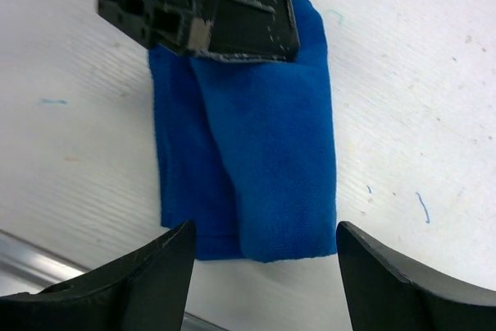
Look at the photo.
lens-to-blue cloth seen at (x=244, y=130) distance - 15.6 cm
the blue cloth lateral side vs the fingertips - Left
